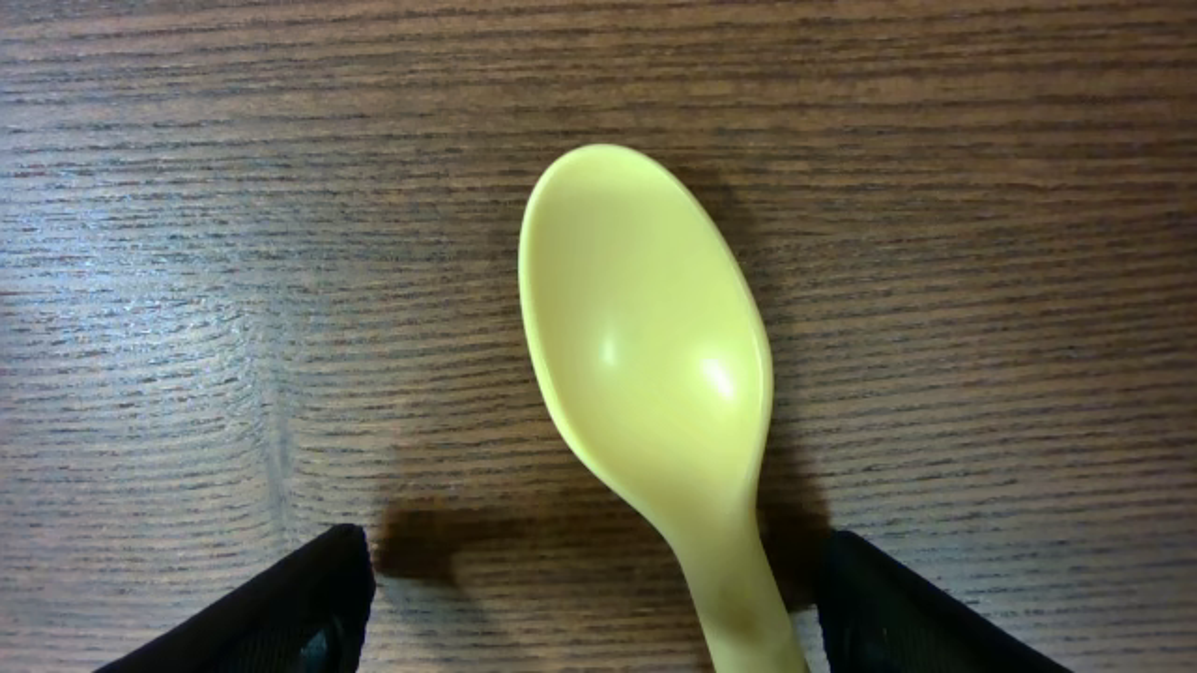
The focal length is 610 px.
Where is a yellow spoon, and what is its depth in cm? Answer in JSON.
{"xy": [646, 356], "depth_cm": 8.6}
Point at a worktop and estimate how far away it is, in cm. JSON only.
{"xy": [187, 281], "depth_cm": 9.7}
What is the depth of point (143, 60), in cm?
9.4
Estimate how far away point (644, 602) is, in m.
0.10
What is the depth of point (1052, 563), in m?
0.10
